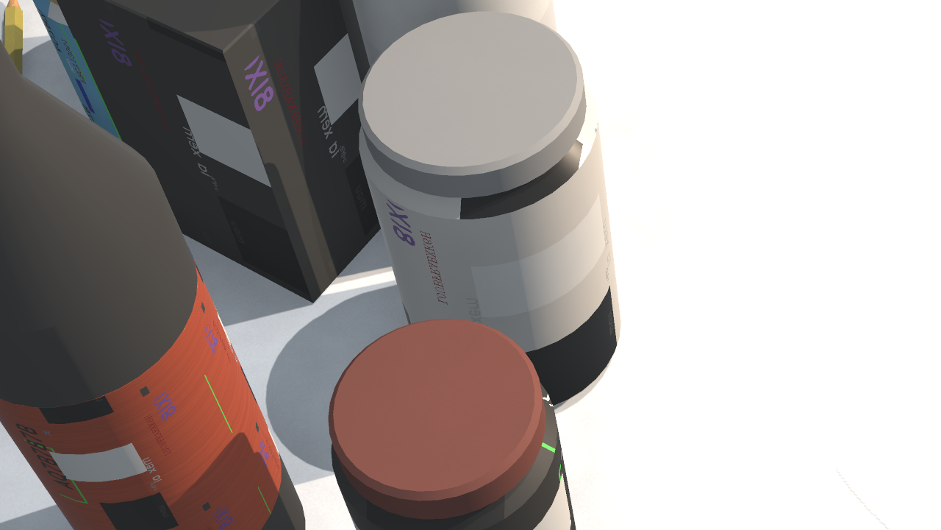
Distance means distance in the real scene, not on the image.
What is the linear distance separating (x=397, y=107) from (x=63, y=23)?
22.1 cm

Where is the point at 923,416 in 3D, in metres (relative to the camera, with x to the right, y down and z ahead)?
(0.169, 0.056, 0.592)

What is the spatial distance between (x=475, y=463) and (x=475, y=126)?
0.12 meters

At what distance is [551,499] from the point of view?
49.7 centimetres

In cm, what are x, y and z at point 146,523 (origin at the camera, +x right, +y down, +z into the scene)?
(-10.5, 8.4, 51.6)

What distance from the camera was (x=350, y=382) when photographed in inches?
19.39

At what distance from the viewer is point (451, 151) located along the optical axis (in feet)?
1.69

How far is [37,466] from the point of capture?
0.50 meters

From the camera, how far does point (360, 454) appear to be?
1.559 feet

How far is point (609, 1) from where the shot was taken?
2.484 feet

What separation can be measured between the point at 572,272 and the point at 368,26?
0.406 ft

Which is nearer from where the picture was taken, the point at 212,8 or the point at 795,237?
the point at 212,8

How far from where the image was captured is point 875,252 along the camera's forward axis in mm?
643

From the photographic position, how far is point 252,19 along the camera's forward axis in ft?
1.84

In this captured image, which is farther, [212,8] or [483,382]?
[212,8]

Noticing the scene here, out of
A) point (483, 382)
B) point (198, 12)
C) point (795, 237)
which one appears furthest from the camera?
point (795, 237)

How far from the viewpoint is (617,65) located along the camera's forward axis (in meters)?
0.73

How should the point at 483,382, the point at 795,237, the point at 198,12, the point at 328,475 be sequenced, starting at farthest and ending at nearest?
the point at 795,237
the point at 328,475
the point at 198,12
the point at 483,382

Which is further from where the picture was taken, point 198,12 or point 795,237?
point 795,237

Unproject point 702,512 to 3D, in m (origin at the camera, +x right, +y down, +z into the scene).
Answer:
(0.085, 0.091, 0.580)

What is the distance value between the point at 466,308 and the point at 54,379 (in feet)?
0.53

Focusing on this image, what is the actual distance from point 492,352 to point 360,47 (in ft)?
0.78

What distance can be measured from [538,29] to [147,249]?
168 millimetres
